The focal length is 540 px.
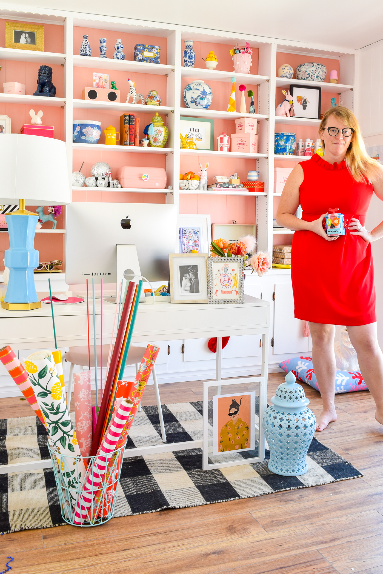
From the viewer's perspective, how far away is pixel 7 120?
11.6 feet

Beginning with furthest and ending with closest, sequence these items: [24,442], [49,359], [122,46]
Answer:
[122,46], [24,442], [49,359]

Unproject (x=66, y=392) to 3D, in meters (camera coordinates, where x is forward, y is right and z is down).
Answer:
(2.90, -0.66, 0.55)

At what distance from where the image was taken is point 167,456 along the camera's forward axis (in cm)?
258

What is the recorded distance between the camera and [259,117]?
3.95m

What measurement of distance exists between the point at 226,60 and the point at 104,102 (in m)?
1.10

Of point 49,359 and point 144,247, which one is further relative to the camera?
point 144,247

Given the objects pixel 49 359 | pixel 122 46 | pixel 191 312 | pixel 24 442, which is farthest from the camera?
pixel 122 46

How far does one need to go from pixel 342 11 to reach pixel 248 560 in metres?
3.15

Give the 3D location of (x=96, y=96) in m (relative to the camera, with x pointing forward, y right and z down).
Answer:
(3.64, -0.65, -1.31)

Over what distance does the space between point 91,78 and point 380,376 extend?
279 cm

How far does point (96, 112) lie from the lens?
3.81 meters

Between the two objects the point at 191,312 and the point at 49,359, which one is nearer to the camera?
the point at 49,359

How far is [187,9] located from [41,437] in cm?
273

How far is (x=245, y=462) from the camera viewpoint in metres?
2.50

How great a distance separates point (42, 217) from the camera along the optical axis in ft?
12.0

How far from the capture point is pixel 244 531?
6.49ft

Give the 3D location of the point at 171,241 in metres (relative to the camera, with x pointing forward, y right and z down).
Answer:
(2.44, -0.09, -0.21)

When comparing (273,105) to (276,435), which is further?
(273,105)

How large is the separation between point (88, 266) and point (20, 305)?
13.1 inches

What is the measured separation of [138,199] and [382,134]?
185 centimetres

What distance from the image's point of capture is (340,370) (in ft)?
12.1

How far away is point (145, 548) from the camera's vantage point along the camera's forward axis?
188 cm
